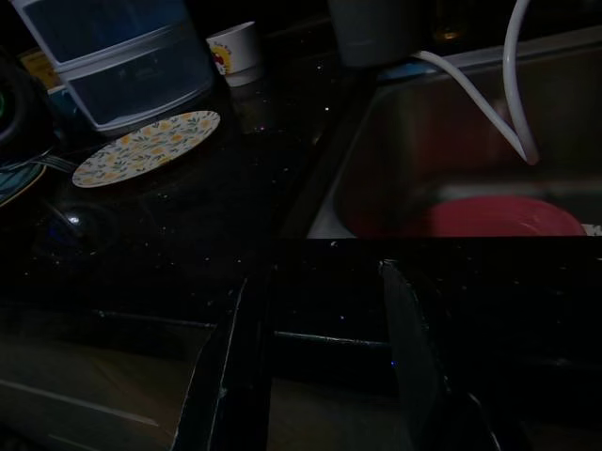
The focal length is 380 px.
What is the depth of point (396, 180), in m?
0.53
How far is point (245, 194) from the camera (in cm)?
31.2
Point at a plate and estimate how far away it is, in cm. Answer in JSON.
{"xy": [138, 152], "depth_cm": 49.8}
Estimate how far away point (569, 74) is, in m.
0.45
